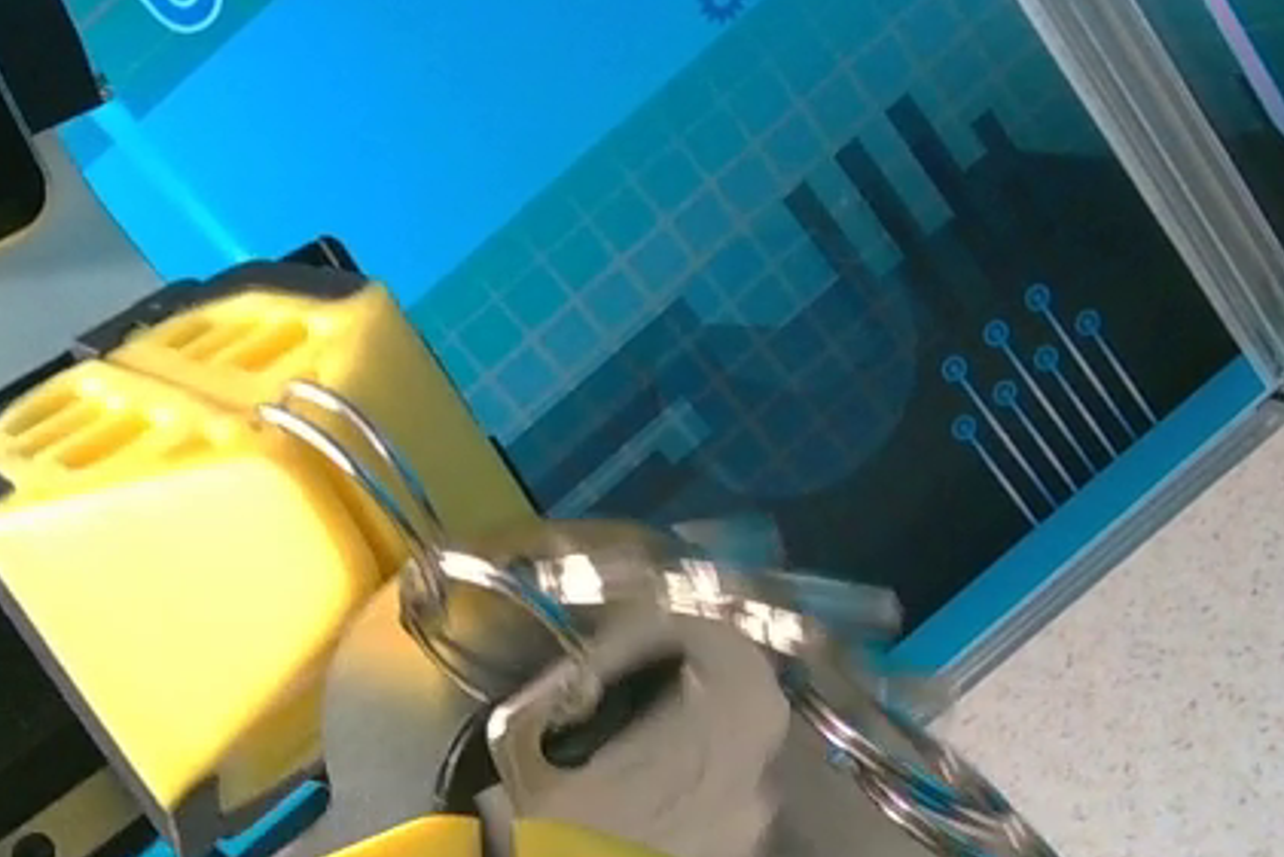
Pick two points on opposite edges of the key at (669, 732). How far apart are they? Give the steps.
Physical size ≈ 2.1 cm
Edge pixels: (524, 690), (772, 763)
Size in the image = √((772 - 524)² + (763 - 690)²) = 259 px
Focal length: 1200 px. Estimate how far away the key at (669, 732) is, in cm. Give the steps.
Distance = focal length · physical size / size in the image = 1200 · 2.1 / 259 = 9.7 cm
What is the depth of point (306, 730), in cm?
12.0
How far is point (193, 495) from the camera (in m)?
0.105
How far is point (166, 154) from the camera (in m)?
0.706
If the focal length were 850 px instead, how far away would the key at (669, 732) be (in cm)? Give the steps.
Distance = focal length · physical size / size in the image = 850 · 2.1 / 259 = 6.9 cm
